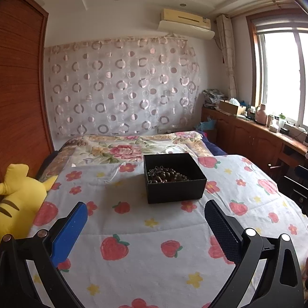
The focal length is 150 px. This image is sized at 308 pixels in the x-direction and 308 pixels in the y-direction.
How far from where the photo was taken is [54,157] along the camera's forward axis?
38.92 inches

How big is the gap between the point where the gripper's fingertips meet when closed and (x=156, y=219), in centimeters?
16.1

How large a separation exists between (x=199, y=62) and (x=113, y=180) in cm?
233.8

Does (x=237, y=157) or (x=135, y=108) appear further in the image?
(x=135, y=108)

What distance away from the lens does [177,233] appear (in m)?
0.232

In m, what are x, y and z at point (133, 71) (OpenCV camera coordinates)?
(-0.273, -1.175, 1.806)

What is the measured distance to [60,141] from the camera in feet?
6.371

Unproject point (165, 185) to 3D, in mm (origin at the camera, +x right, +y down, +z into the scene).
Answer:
(23, 61, 282)

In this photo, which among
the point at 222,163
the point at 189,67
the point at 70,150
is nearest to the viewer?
the point at 222,163

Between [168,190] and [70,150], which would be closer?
[168,190]

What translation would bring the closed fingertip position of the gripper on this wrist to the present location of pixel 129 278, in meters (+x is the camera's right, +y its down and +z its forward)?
(-0.026, 0.140, 0.024)

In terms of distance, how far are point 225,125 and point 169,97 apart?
914mm

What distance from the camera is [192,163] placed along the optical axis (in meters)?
0.368

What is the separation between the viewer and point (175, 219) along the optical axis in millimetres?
265

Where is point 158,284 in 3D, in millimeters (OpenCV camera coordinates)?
(10, 185, 145)

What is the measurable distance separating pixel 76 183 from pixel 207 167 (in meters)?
0.393

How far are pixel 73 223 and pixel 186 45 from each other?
8.156ft

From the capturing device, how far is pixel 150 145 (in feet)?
4.254

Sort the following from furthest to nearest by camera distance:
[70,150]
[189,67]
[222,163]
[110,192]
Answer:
1. [189,67]
2. [70,150]
3. [222,163]
4. [110,192]

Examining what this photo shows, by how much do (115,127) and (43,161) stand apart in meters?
1.283

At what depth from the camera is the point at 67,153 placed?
103.5 centimetres

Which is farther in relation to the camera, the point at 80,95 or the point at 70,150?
the point at 80,95

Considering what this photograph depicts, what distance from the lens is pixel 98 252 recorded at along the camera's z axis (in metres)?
0.188

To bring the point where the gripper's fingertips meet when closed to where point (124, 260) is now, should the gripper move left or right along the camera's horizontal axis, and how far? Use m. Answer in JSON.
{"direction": "left", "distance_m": 0.038}

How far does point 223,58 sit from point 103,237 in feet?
8.392

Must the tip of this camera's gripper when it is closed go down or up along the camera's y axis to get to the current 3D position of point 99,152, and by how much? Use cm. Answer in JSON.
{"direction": "up", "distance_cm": 5.2}

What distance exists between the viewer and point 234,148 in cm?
163.8
